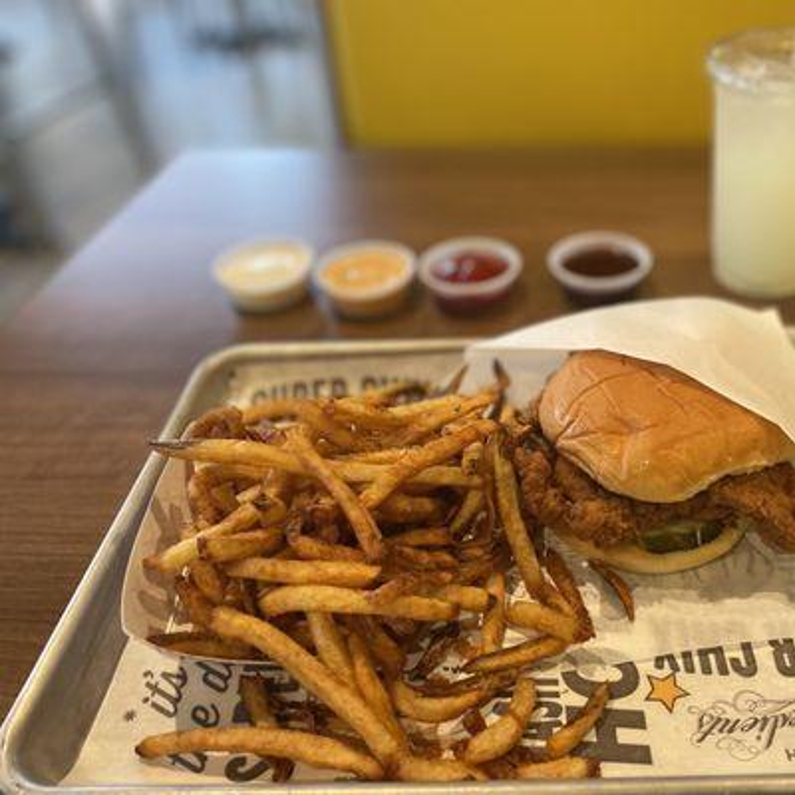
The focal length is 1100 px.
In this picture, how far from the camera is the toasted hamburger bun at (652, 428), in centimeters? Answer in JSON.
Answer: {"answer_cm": 47.0}
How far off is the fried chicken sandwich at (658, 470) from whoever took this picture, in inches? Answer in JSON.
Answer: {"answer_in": 18.2}
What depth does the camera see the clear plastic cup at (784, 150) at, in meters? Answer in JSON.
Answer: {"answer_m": 0.592}
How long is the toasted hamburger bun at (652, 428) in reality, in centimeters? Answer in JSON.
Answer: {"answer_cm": 11.0}
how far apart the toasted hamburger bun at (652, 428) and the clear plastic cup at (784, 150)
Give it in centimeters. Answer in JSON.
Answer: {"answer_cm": 20.9}
